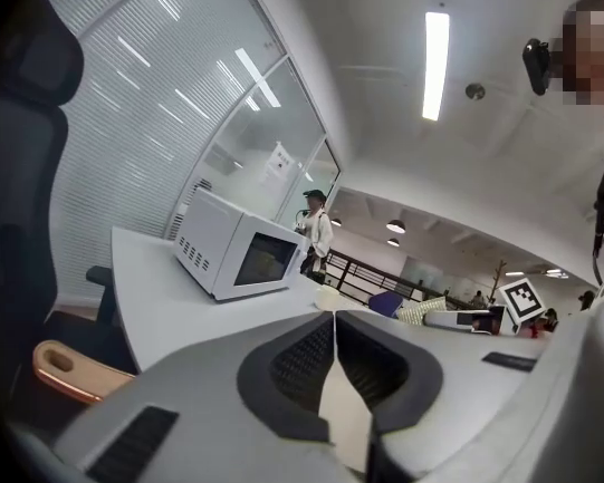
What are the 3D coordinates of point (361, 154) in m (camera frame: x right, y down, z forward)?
(1.070, -1.629, 2.744)

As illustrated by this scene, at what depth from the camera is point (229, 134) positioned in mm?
1100

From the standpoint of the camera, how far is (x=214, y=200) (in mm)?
463

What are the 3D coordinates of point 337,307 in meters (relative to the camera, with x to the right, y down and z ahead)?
(0.170, 0.330, 0.796)

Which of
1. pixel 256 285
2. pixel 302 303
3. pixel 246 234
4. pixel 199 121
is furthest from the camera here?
pixel 199 121

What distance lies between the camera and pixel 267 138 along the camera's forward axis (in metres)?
1.373

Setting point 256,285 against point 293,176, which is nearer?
point 256,285

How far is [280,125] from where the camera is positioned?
4.611ft

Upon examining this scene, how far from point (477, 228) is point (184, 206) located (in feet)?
11.637

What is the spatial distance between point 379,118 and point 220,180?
267.1 cm

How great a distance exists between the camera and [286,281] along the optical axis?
0.732 metres

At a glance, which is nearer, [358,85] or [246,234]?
[246,234]

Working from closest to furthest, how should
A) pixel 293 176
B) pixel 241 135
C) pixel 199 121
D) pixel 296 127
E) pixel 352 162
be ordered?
pixel 199 121 → pixel 241 135 → pixel 296 127 → pixel 293 176 → pixel 352 162

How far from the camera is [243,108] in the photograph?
1.064 metres

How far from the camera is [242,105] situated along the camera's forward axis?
1.043m

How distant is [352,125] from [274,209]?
1.917 meters

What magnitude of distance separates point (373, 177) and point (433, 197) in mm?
1071

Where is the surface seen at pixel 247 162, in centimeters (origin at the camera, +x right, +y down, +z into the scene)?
(-48.7, -67.0, 134.6)

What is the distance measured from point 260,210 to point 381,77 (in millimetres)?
2246

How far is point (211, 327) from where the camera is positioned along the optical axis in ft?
1.109

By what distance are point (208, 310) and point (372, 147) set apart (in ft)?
10.931

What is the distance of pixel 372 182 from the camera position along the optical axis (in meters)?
2.600

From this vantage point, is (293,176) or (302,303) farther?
(293,176)
